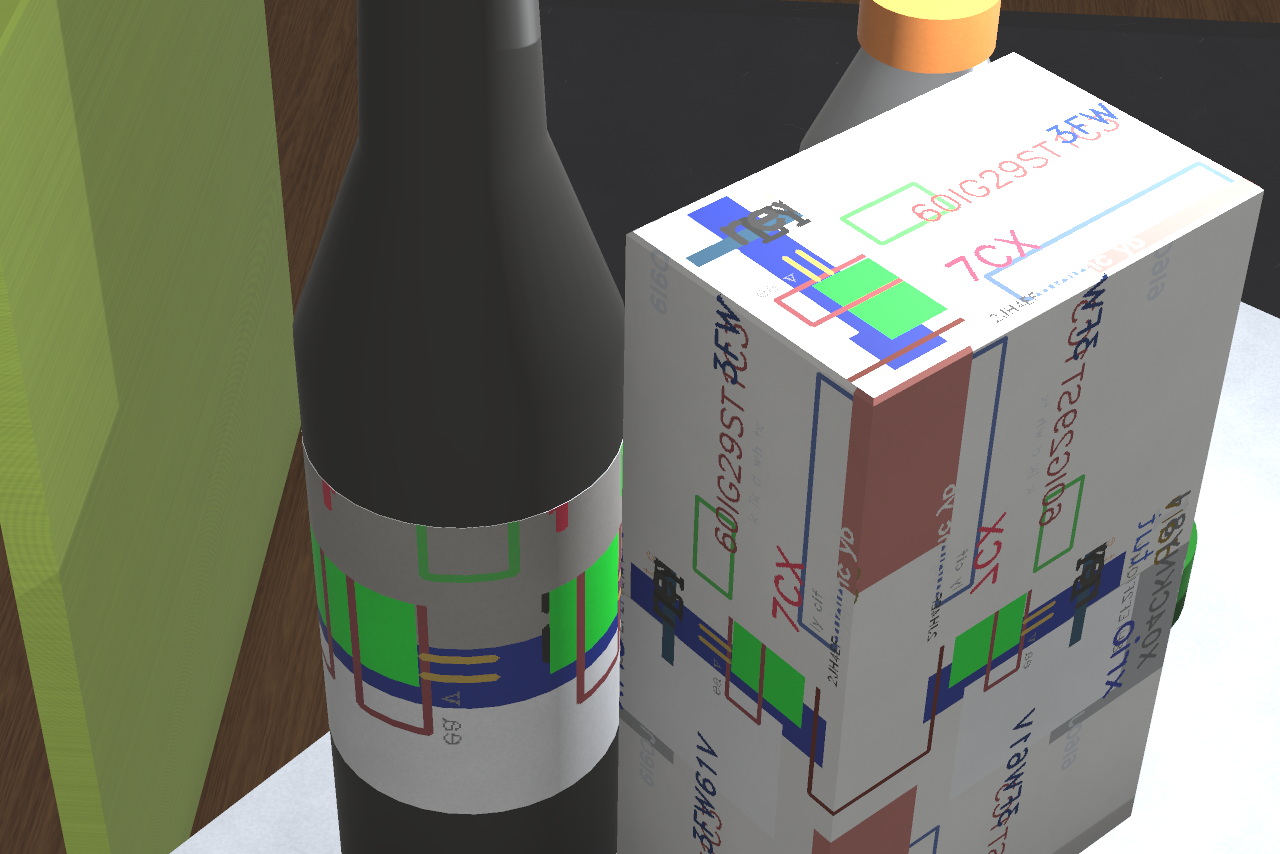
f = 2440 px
- How far is the box @ <918, 476> from me, looking through this camera? Report lengths in millimetres.
- roughly 400 mm
- Distance of point <44, 163> from the lens? Report lengths in millimetres.
- roughly 1786 mm
- How far into the scene is point <164, 382>, counting from the camera? Report lengths in millimetres.
- roughly 2195 mm
- please estimate depth for point <242, 505>
Report lengths in millimetres.
- roughly 2573 mm
- What's the distance to point <1022, 776> from the camera position? Report lengths in millimetres.
- roughly 485 mm
- What is the depth value of point <413, 261>? Report lengths in millimetres.
- roughly 407 mm
